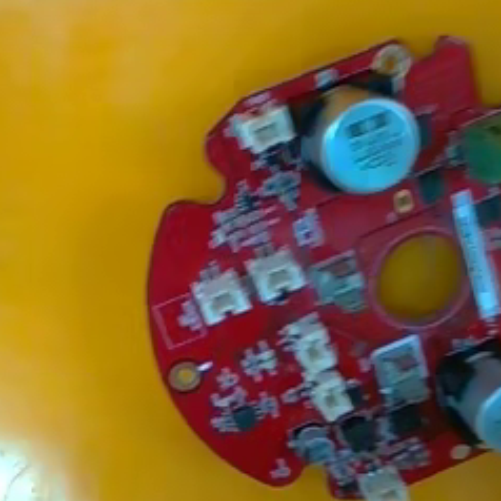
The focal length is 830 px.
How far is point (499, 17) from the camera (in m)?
0.150
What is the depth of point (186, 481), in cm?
18.7
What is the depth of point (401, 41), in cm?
14.5
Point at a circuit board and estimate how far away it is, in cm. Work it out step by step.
Pixel: (272, 321)
Edge pixels: (219, 453), (492, 107)
Span in pixels = √((492 - 219)² + (453 - 107)²) = 441 px
Physical span ≈ 8.5 cm
Depth = focal length × physical span / span in pixels = 830 × 8.5 / 441 = 16.0 cm
